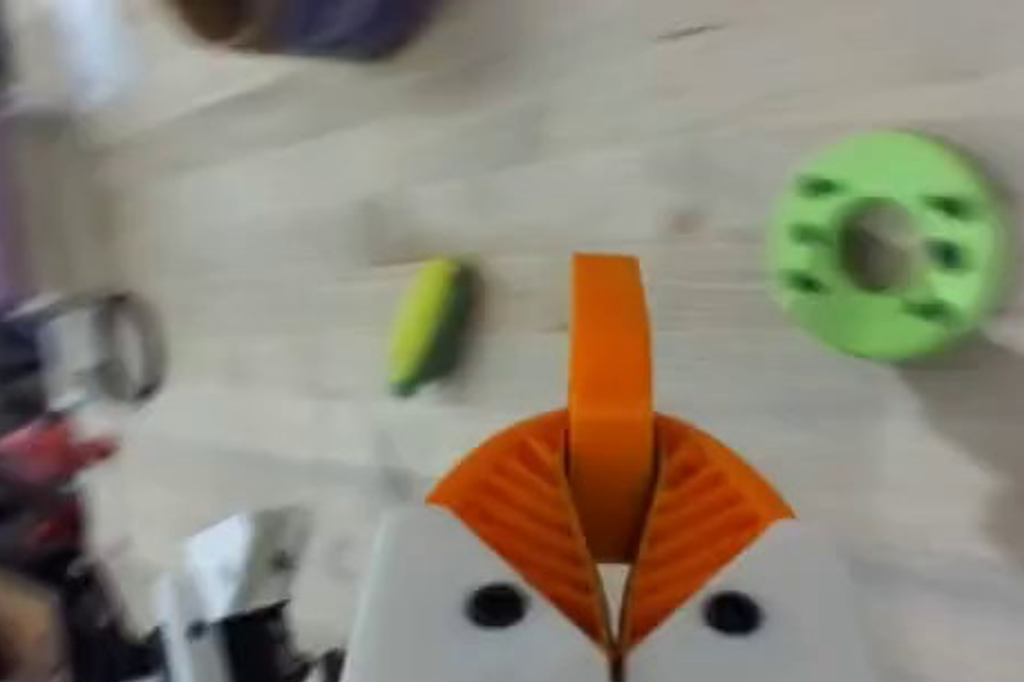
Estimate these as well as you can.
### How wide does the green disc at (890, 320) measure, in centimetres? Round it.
approximately 9 cm

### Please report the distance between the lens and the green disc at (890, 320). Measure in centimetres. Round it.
approximately 32 cm

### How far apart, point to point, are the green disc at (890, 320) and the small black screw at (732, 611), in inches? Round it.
approximately 9 in

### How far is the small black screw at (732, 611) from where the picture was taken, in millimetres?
approximately 118 mm

